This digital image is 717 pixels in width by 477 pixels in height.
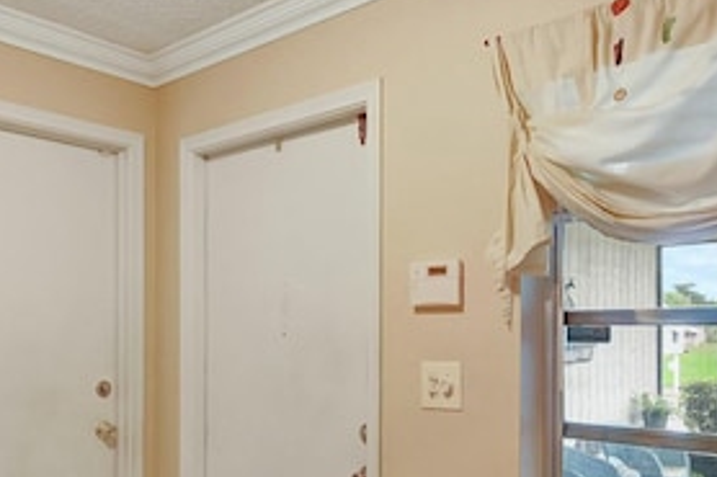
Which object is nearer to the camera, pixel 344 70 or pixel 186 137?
pixel 344 70

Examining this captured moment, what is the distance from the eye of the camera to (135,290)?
2.97 m

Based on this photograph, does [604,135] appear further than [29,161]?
No

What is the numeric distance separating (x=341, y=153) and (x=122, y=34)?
102 centimetres

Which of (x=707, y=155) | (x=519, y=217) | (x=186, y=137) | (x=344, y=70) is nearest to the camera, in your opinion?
(x=707, y=155)

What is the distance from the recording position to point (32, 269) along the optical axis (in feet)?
8.91

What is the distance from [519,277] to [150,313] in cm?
167

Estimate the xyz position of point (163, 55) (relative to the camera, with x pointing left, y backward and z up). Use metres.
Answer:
(0.79, -3.04, 0.73)

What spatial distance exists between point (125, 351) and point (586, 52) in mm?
2038

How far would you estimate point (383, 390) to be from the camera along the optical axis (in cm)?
224

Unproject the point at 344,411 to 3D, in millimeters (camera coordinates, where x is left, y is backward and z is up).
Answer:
(51, -2450, -582)

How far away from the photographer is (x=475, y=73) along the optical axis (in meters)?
2.10

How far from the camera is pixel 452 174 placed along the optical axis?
2.13 metres

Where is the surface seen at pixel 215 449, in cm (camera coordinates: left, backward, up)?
(56, -283, -83)

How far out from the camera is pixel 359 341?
2.41 metres

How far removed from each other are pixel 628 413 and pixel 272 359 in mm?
1270

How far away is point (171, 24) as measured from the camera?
2.77 meters

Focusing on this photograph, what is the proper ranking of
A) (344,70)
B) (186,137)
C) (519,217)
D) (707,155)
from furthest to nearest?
(186,137)
(344,70)
(519,217)
(707,155)

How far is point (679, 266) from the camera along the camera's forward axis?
1.84 meters

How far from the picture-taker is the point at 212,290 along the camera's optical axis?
2912mm

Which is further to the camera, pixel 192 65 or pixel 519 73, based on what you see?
pixel 192 65

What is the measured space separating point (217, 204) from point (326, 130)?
61 cm

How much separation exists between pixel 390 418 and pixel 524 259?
0.66 m
